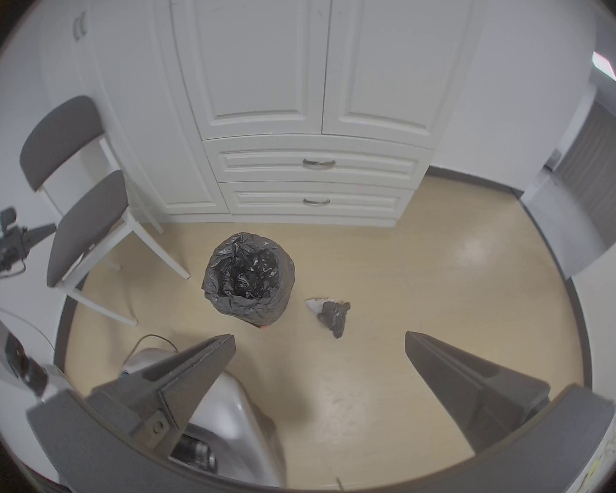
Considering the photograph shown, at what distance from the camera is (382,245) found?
82.3 centimetres

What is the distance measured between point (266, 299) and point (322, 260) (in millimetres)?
380

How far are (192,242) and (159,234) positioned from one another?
255 mm

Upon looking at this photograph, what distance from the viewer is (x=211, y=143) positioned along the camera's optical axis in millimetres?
526

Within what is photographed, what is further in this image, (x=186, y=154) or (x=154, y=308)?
(x=154, y=308)

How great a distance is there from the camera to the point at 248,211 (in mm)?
807

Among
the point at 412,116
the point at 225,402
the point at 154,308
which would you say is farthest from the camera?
the point at 154,308

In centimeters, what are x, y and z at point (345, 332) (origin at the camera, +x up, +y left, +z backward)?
(-30.8, -13.3, -61.8)

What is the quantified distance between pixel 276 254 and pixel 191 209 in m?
0.588

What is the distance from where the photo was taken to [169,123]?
1.465 ft

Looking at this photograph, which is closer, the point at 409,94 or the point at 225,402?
the point at 225,402

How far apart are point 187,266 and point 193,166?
43.9cm

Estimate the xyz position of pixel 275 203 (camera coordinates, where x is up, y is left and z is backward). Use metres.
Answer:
(0.182, 0.138, -0.763)

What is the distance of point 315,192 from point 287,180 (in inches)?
4.66

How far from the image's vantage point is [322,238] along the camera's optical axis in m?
0.840

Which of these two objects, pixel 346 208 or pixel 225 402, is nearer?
pixel 225 402

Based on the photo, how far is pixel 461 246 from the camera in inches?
32.36

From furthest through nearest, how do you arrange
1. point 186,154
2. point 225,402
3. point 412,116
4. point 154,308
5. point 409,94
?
point 154,308
point 186,154
point 412,116
point 409,94
point 225,402

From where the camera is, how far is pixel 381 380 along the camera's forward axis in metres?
0.518

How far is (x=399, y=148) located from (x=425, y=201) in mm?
653

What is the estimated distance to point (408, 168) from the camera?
57.6 centimetres

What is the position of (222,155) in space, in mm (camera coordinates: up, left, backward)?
(314, 301, -568)

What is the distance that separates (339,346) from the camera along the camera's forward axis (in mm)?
590
